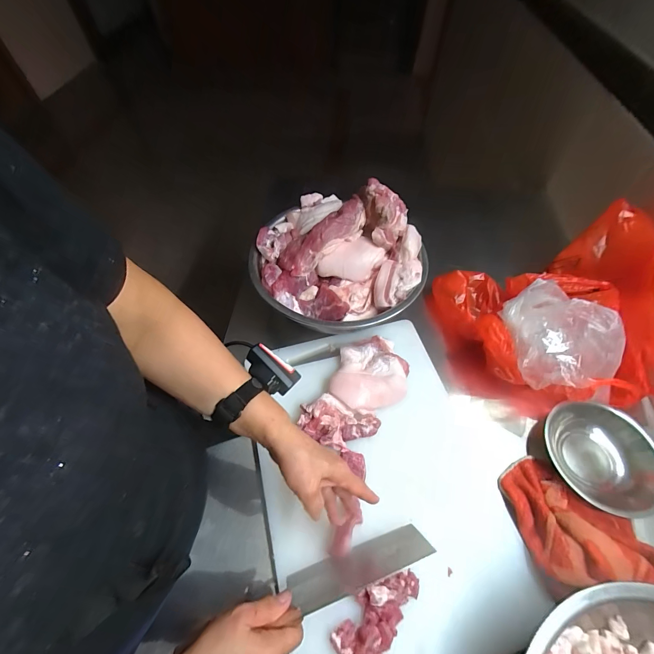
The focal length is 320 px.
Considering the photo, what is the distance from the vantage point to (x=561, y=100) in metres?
0.87

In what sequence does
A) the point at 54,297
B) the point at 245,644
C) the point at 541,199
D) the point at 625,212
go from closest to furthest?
the point at 54,297 < the point at 245,644 < the point at 625,212 < the point at 541,199

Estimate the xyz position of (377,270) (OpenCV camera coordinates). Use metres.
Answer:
(0.098, -0.110, 0.614)

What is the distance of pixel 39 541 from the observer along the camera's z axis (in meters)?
0.17

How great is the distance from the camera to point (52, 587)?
0.17 meters

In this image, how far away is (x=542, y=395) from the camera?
56.6 cm

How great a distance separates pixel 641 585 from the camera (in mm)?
347

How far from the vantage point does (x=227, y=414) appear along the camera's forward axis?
35.5 cm

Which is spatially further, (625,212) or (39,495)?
(625,212)

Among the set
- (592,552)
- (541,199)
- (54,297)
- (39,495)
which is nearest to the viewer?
(39,495)

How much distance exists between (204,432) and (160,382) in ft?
0.44

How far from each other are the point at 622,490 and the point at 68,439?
0.65m

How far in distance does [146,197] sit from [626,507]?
2052 millimetres

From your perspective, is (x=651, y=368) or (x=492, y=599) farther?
(x=651, y=368)

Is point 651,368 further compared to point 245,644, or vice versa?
point 651,368

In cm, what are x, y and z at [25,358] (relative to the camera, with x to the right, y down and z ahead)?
(-16.2, 1.7, 17.0)

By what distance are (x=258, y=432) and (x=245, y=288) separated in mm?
1280

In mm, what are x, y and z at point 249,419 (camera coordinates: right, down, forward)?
(-87, 103, 353)

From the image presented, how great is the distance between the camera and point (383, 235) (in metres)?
0.59

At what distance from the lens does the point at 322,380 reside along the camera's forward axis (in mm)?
571

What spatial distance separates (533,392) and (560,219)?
741 millimetres

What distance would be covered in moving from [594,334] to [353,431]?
38.9cm

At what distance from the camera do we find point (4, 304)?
0.557 ft
